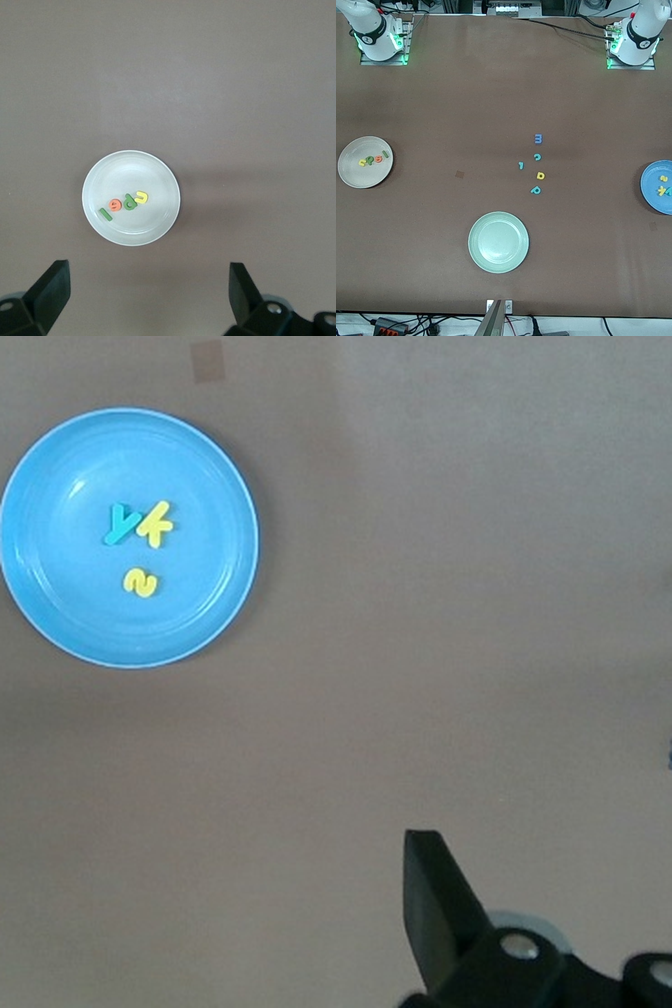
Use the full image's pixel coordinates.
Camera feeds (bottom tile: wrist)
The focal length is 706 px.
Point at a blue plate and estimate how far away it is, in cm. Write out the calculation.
Pixel: (199, 592)
Endpoints: (127, 409), (127, 667)
Size in the image = 667 − 409 = 258 px
Real size ≈ 19.7 cm
Distance = focal length × real size / size in the image = 706 × 19.7 / 258 = 53.9 cm
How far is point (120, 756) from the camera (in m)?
0.584
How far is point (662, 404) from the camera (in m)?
0.534
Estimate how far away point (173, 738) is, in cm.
58.1
